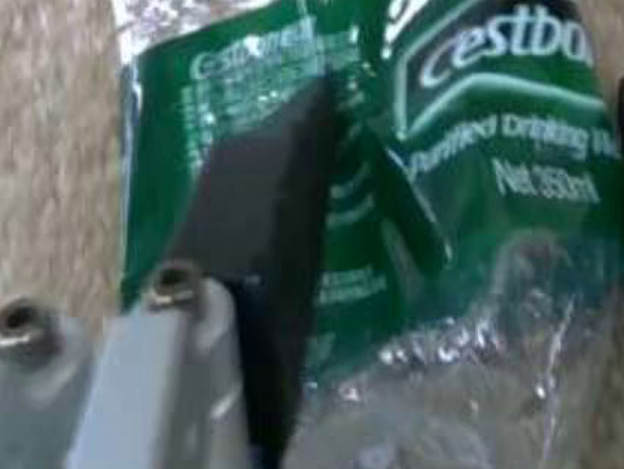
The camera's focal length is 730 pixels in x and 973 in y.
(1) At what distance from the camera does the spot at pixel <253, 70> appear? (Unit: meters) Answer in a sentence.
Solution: The spot at pixel <253, 70> appears at a camera distance of 0.131m.
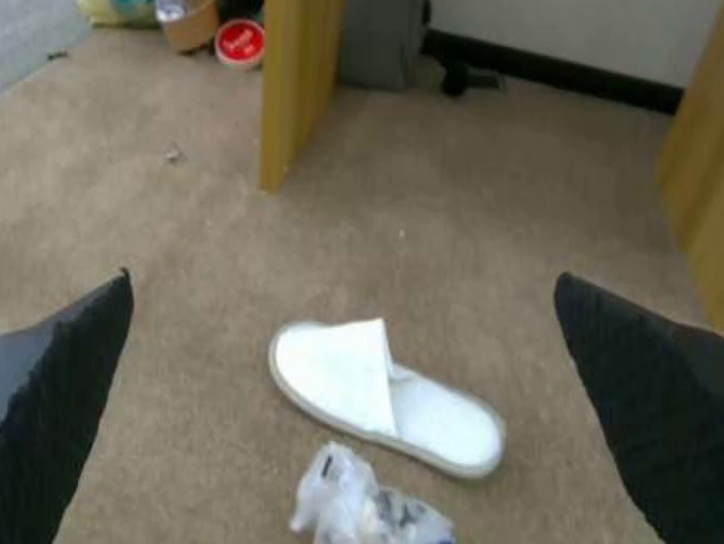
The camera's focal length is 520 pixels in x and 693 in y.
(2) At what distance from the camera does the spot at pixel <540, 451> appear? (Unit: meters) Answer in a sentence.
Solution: The spot at pixel <540, 451> appears at a camera distance of 0.594m.
